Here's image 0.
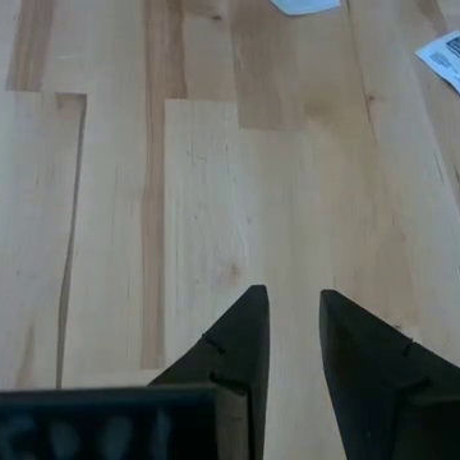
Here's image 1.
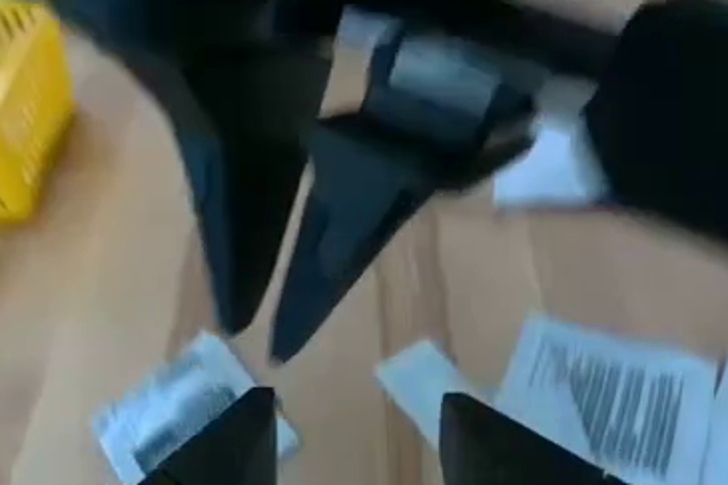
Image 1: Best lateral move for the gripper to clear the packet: right.
